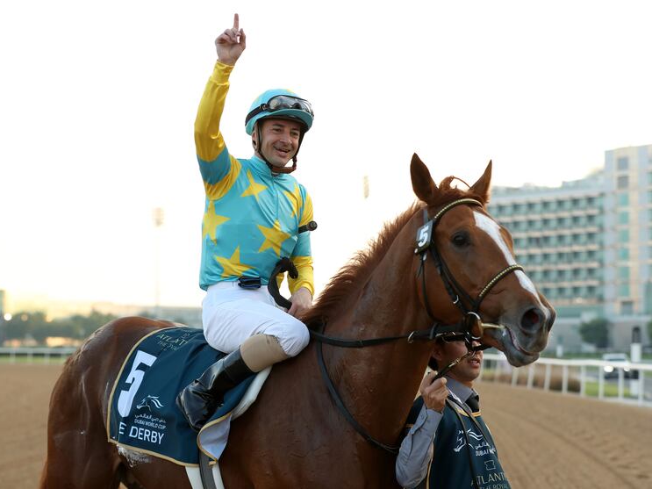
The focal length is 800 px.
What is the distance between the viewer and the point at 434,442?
307 cm

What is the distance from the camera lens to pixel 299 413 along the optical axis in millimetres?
2907

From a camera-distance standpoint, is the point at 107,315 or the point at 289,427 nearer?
the point at 289,427

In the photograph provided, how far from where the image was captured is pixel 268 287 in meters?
3.34

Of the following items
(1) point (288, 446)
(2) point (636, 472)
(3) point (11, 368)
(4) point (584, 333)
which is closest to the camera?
(1) point (288, 446)

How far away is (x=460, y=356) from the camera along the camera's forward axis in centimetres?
307

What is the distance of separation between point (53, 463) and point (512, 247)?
7.93 ft

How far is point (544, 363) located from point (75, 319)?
30.7 m

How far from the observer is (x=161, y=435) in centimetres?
327

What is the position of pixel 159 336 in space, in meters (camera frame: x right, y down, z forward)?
(-0.79, 0.43, 3.77)

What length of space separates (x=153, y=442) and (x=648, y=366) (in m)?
14.0

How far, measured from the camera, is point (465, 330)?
2.64 metres

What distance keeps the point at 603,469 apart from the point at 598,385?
488 inches

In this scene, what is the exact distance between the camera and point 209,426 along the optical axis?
298cm

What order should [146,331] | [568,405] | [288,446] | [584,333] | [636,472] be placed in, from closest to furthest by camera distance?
1. [288,446]
2. [146,331]
3. [636,472]
4. [568,405]
5. [584,333]

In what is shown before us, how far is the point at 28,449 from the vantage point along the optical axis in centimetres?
963

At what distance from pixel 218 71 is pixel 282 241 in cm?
75

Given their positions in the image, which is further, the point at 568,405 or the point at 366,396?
the point at 568,405

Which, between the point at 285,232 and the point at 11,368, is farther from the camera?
the point at 11,368

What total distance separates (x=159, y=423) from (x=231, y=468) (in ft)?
1.43

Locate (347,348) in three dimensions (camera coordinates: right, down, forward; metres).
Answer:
(0.08, 0.39, 2.99)

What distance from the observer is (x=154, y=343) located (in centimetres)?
372

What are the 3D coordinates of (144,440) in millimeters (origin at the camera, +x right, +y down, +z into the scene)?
(-759, 818, 3345)
